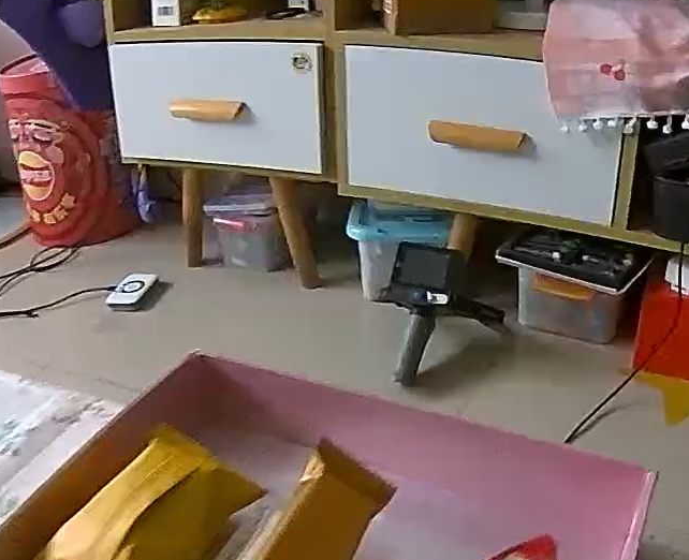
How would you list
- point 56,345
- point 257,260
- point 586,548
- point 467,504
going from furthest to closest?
point 257,260 → point 56,345 → point 467,504 → point 586,548

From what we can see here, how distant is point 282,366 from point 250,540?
74.6 cm

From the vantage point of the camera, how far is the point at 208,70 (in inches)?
43.38

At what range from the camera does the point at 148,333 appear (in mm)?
1168

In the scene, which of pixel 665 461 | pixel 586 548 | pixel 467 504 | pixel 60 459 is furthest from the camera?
pixel 665 461

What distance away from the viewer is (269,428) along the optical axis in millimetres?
421

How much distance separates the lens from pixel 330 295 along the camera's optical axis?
1.220 m

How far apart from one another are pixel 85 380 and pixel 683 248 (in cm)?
81.4

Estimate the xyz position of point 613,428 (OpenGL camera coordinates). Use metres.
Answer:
(0.326, -0.177, -0.919)

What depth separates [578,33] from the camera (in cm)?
89.0

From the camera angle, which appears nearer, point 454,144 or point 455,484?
point 455,484

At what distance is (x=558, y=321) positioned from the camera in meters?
1.083

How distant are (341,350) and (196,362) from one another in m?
0.678

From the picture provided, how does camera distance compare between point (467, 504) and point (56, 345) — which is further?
point (56, 345)

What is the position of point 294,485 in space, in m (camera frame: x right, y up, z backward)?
(-0.026, -0.102, -0.392)

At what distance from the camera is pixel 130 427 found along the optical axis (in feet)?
1.271

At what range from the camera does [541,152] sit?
95.1cm

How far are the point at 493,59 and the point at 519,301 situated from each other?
35.4 centimetres

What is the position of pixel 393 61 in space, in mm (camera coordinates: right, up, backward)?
(55, 277, -982)

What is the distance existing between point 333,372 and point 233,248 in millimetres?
348

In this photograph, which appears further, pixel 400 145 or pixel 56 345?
pixel 56 345

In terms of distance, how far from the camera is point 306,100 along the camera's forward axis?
41.55 inches

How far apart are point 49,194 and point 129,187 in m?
0.152
